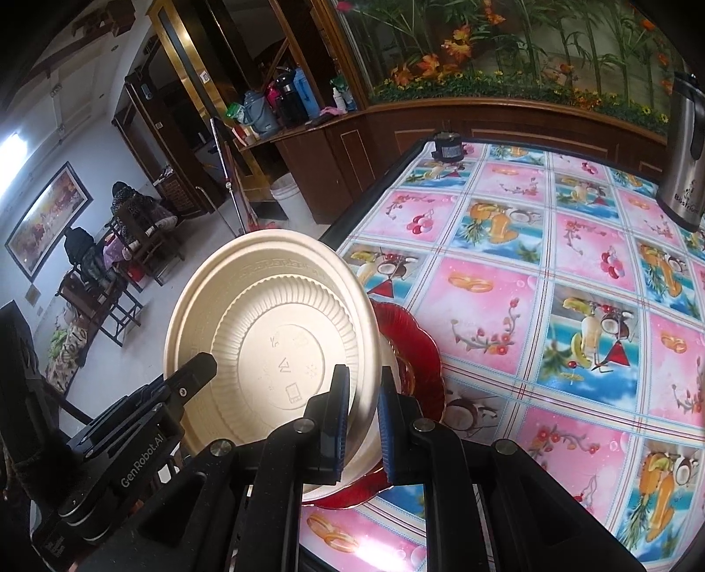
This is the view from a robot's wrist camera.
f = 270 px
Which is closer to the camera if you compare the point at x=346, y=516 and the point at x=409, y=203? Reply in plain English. The point at x=346, y=516 is closest.
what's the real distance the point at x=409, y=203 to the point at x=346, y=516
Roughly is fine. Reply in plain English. About 45cm, straight-line.
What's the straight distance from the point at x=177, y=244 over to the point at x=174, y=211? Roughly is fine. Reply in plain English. roughly 98cm
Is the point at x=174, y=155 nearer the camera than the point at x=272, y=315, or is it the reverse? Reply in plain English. The closer one is the point at x=272, y=315.
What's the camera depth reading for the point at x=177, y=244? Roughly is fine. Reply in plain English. Approximately 281cm.
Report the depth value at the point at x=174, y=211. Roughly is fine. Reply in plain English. It's 328cm away.
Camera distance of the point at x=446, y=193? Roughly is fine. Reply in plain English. About 42cm from the camera.
